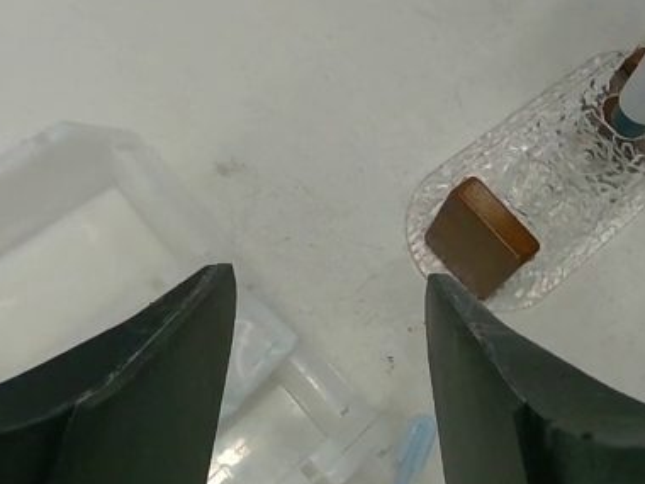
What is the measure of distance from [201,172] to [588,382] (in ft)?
1.33

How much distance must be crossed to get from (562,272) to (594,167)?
93 millimetres

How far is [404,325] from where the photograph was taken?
1.443 feet

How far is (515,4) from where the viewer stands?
55.5 cm

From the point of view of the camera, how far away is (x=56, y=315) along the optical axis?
42.0 centimetres

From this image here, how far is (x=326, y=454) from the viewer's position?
0.33 metres

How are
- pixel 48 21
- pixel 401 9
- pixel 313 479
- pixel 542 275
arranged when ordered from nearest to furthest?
pixel 313 479 < pixel 542 275 < pixel 48 21 < pixel 401 9

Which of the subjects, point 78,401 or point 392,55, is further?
point 392,55

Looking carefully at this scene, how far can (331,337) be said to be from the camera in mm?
433

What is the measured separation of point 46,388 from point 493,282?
0.36m

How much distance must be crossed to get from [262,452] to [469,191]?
0.20m

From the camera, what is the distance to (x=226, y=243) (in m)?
0.42

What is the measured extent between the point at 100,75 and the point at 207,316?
0.41 m

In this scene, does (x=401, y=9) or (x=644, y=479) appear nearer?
(x=644, y=479)

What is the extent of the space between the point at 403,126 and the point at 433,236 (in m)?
0.10

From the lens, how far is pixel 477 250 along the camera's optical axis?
406 mm

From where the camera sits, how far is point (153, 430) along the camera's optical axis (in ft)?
0.32

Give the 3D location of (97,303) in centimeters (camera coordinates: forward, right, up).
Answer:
(42.5, -14.0, -3.8)

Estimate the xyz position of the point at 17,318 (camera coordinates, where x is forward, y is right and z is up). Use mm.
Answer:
(417, -186, -46)

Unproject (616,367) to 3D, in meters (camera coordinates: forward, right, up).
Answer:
(0.442, 0.197, -0.084)

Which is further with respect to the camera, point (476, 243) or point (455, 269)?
point (455, 269)

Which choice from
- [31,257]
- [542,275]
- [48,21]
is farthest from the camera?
[48,21]

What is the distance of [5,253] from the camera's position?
427 mm
